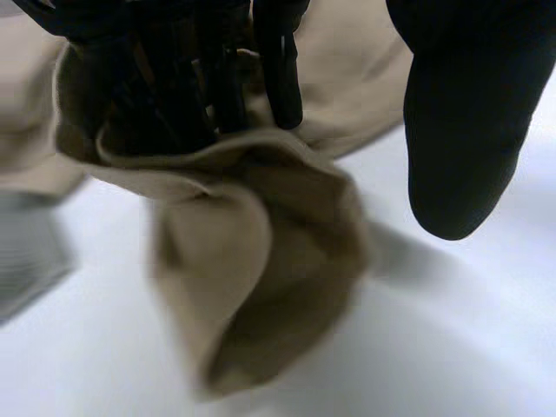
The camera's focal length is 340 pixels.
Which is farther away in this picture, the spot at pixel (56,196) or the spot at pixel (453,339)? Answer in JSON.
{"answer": "spot at pixel (56,196)"}
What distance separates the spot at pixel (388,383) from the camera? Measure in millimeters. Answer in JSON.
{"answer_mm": 143}
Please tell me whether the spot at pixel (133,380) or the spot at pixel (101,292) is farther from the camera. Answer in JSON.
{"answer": "spot at pixel (101,292)"}
